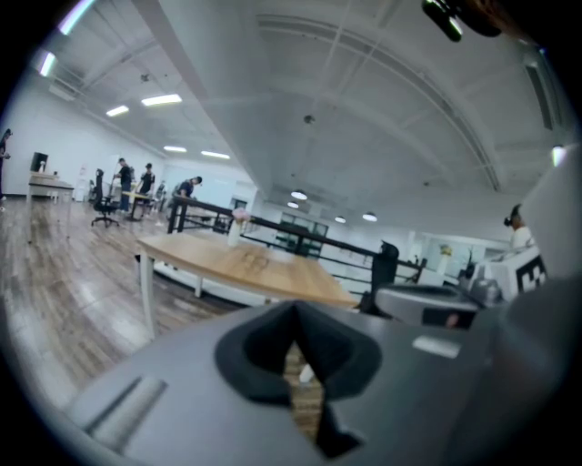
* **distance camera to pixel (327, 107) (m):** 2.13
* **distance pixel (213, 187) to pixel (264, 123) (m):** 3.32
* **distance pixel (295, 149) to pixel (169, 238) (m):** 4.14
